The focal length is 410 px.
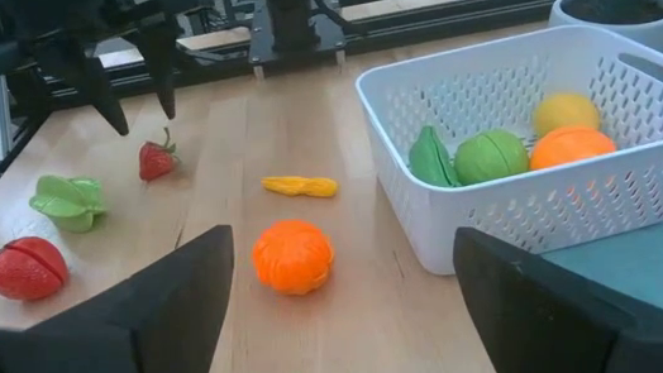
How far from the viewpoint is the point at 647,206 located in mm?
257

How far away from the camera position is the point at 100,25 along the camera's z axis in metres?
0.31

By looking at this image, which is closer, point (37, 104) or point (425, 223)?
point (425, 223)

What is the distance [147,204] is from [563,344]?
1.184 feet

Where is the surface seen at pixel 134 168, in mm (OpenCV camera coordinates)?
(-202, -18, 412)

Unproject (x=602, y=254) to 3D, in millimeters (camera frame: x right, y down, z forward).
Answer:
(170, 43, 267)

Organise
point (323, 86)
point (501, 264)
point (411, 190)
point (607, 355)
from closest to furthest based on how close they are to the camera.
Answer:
point (607, 355)
point (501, 264)
point (411, 190)
point (323, 86)

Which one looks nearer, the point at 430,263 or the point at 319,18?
the point at 430,263

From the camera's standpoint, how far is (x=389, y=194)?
1.043ft

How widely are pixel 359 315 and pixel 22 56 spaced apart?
1.060 ft

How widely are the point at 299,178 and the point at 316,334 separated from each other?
138mm

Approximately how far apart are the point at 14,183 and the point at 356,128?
36.9 centimetres

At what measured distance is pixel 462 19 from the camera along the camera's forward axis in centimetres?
54.4

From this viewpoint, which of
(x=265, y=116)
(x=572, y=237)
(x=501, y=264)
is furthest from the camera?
(x=265, y=116)

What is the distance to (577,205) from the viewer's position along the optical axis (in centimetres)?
24.0

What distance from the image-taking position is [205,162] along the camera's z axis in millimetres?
404

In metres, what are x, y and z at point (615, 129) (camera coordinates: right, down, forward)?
(0.214, -0.043, 0.319)

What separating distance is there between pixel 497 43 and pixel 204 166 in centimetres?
28.2

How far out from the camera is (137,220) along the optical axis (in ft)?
1.15

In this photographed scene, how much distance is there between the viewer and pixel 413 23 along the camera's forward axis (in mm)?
563

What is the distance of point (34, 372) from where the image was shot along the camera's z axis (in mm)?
37

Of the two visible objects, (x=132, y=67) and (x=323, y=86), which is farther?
(x=132, y=67)

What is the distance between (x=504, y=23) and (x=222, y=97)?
1.242ft
